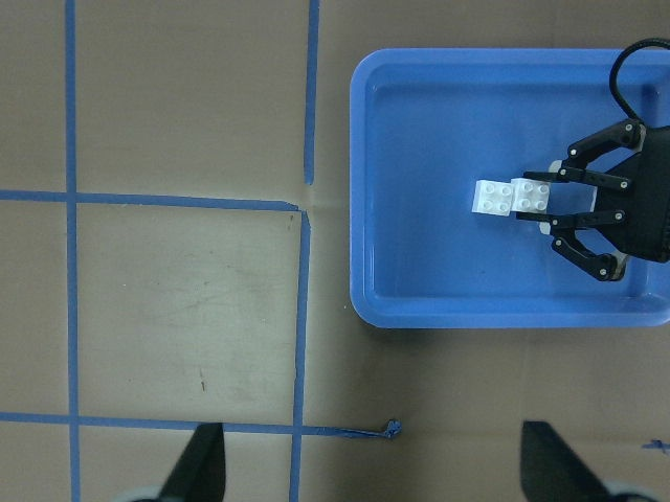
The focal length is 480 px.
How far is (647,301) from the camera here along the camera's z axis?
1.623 feet

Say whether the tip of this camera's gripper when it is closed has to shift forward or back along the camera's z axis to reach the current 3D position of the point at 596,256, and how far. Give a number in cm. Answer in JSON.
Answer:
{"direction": "forward", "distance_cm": 25.5}

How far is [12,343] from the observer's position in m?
0.51

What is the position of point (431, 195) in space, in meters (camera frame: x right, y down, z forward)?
(0.094, -0.056, 0.495)

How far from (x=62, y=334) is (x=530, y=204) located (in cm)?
50.0

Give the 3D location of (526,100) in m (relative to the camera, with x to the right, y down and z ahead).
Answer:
(0.186, -0.149, 0.483)

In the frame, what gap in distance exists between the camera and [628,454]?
20.73 inches

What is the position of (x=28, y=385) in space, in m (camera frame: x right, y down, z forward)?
(-0.335, 0.146, 0.519)

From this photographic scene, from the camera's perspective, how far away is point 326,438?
52.5 centimetres

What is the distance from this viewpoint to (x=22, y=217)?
0.50m

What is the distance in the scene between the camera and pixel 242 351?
515 millimetres

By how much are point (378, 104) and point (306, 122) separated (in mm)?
75

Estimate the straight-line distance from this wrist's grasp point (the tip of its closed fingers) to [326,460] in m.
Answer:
0.41

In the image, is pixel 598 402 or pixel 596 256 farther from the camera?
pixel 598 402

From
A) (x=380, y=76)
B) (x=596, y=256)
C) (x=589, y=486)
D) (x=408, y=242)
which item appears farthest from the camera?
(x=408, y=242)

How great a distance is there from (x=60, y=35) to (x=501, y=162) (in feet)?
1.51

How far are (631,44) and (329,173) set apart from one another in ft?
1.07

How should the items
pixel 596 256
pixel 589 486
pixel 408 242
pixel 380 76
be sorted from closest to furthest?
pixel 589 486 < pixel 596 256 < pixel 380 76 < pixel 408 242

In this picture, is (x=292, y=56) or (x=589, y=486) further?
(x=292, y=56)

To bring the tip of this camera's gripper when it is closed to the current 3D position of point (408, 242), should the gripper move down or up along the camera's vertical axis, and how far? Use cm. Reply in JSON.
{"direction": "up", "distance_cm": 6.7}

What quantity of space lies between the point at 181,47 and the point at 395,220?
0.27 meters

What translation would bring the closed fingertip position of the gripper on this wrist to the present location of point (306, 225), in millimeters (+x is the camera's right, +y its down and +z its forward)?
(-46, -84, 339)

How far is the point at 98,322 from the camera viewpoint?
1.678 feet

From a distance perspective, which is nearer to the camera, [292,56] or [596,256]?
[596,256]

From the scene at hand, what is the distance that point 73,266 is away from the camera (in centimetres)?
50.5

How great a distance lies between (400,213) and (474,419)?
0.24 m

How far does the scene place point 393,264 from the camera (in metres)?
0.50
